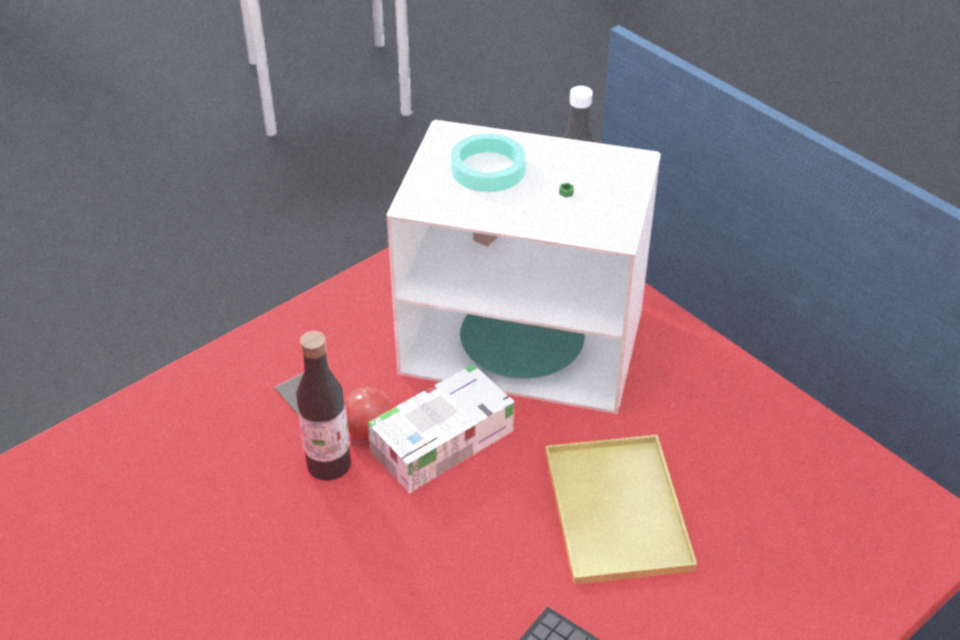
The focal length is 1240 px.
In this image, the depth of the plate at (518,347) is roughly 1.81 m.
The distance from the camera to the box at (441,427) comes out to 1.63 m.
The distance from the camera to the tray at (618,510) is 1.60 m.
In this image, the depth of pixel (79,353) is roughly 2.80 m.
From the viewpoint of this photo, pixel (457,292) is 1.69 m away.
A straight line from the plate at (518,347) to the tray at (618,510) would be 0.32 m long.
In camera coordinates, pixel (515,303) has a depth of 1.67 m.
